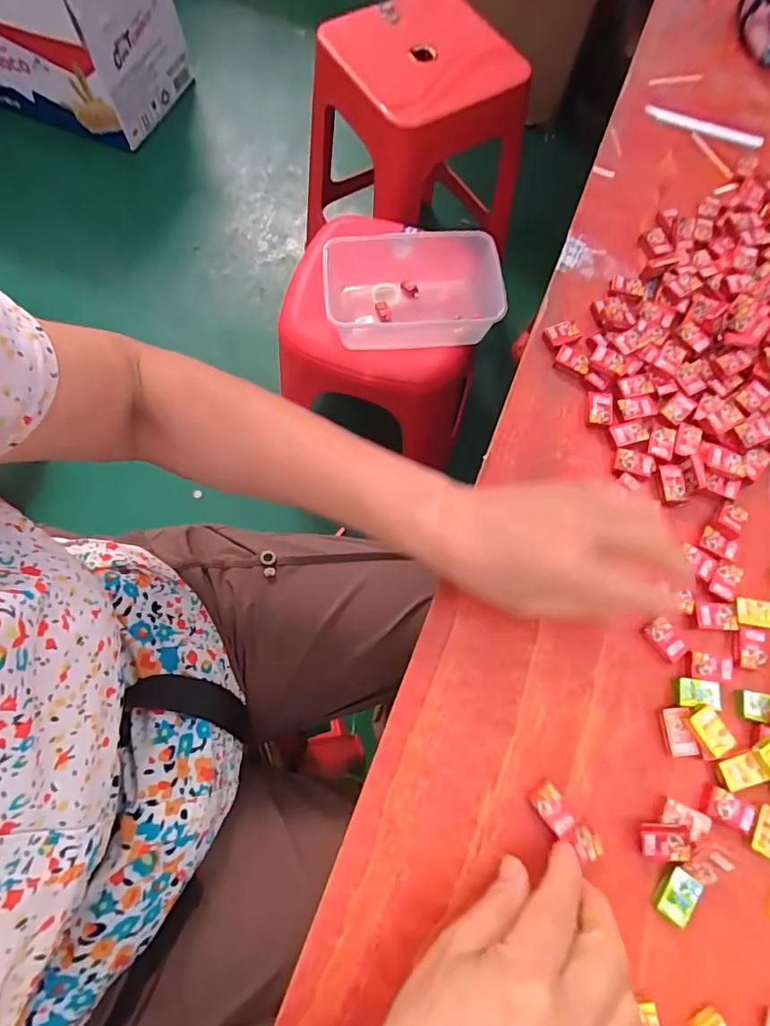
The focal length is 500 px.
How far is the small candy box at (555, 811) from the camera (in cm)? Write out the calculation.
Edges: (537, 788), (570, 835)
Actual size ~ 3.2 cm
Apparent size = sqrt((570 - 537)**2 + (835 - 788)**2) = 57 px
Distance from the camera = focal length * actual size / apparent size = 500 * 3.2 / 57 = 28.1 cm
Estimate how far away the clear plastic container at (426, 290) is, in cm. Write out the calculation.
Edges: (324, 295), (504, 284)
Actual size ~ 26.6 cm
Apparent size = sqrt((504 - 324)**2 + (295 - 284)**2) = 180 px
Distance from the camera = focal length * actual size / apparent size = 500 * 26.6 / 180 = 73.9 cm
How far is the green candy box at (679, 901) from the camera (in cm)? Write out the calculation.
Edges: (689, 873), (667, 921)
Actual size ~ 2.8 cm
Apparent size = sqrt((689 - 667)**2 + (921 - 873)**2) = 53 px
Distance from the camera = focal length * actual size / apparent size = 500 * 2.8 / 53 = 26.4 cm
